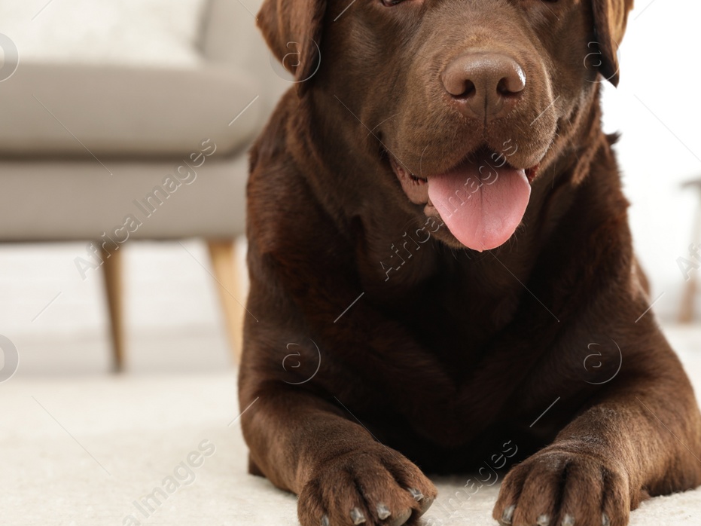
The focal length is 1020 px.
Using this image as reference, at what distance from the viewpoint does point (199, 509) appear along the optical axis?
1294mm

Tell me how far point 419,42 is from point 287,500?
64cm

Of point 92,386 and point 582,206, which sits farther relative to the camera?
point 92,386

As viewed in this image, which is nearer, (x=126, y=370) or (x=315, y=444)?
(x=315, y=444)

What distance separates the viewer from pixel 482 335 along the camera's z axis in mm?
1430

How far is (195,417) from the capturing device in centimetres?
214

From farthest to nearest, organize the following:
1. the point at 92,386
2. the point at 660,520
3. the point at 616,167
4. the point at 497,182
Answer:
the point at 92,386 → the point at 616,167 → the point at 497,182 → the point at 660,520

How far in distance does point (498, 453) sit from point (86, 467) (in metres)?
0.63

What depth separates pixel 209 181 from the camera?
284 centimetres

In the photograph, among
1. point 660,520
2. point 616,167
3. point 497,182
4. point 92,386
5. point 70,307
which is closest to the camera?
point 660,520

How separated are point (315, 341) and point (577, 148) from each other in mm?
482

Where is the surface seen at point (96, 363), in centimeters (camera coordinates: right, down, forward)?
(-82, 32, 343)

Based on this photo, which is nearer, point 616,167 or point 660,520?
point 660,520

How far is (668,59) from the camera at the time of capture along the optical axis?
18.1ft

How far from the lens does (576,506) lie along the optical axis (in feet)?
3.50

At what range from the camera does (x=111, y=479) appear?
1.51 m

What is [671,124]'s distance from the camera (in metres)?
5.54

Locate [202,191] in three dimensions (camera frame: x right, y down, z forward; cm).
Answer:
(-40, -20, 283)

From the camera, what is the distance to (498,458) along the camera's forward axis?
57.7 inches

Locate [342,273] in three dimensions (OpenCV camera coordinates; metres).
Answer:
(-0.01, 0.01, 1.48)

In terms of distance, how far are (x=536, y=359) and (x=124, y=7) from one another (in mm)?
2440

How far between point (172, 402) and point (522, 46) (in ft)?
4.36

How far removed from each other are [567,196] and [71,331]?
145 inches
